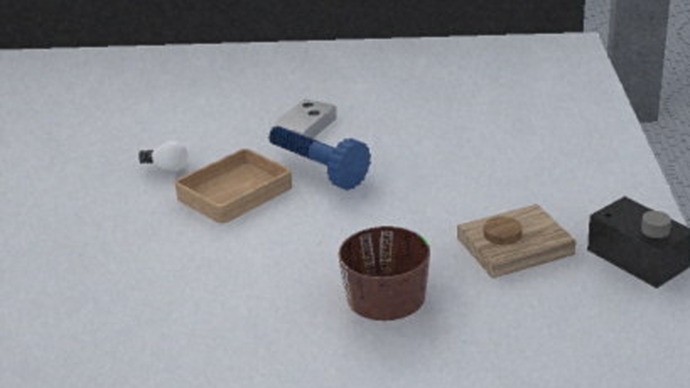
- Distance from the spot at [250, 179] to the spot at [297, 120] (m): 0.105 meters
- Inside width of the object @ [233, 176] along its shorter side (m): 0.065 meters
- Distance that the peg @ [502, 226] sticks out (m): 0.008 meters
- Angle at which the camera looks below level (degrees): 31°
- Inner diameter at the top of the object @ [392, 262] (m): 0.069 meters
